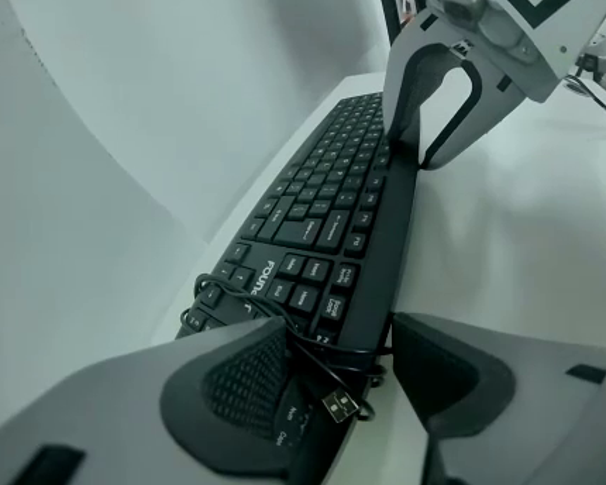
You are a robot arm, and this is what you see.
In this image, the depth of the spot at pixel x=252, y=240 is roughly 5.8 in.
The spot at pixel x=305, y=85 is at a depth of 22.4 in.
In the real scene, the spot at pixel x=319, y=55 and the spot at pixel x=252, y=240 are separated by 30.3 in, point to point.
A string stretched from the spot at pixel x=269, y=196 to the spot at pixel x=305, y=85 would measure 24.3 in.
The distance between the lens and the spot at pixel x=319, y=55 is 22.4 in.
